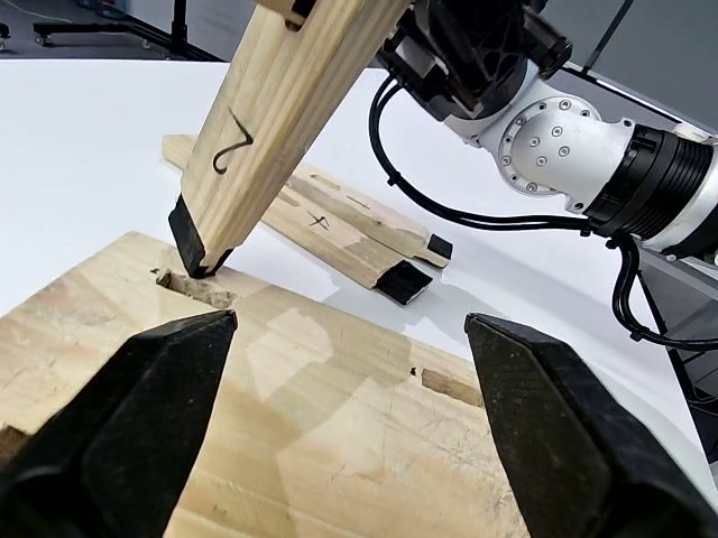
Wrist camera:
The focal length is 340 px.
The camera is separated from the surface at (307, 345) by 16.8 centimetres.
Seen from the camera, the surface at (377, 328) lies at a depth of 19.3 centimetres.
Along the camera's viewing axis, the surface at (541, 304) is 33.4 centimetres out.
